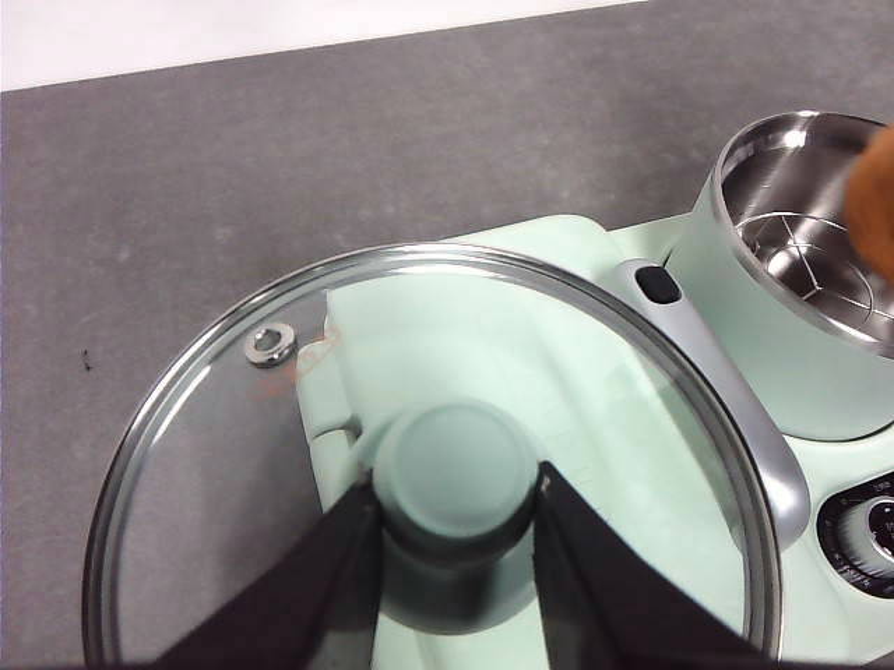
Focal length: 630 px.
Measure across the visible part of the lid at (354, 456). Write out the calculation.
Real size ≈ 15.0 cm
Edges: (118, 456), (746, 456)
Size in the image = 746 - 118 = 628 px
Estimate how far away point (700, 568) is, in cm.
15.8
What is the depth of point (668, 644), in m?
0.068
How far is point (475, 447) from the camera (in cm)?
11.0
